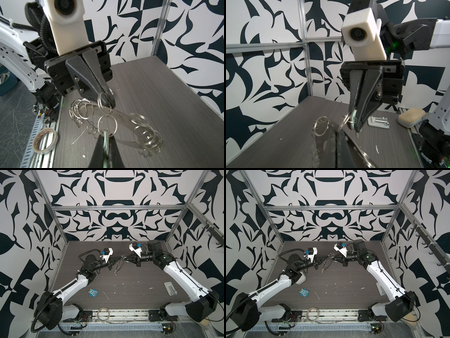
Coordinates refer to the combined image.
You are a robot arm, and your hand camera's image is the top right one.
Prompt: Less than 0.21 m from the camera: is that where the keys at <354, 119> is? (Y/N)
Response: Y

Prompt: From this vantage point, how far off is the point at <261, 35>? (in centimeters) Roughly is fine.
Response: 46 cm

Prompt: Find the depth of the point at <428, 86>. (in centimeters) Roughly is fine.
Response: 60 cm

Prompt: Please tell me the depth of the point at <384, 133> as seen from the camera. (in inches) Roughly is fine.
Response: 20 in

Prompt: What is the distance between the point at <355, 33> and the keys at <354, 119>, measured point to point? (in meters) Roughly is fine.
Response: 0.10 m

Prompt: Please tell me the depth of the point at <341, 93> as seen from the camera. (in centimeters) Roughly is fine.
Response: 81 cm

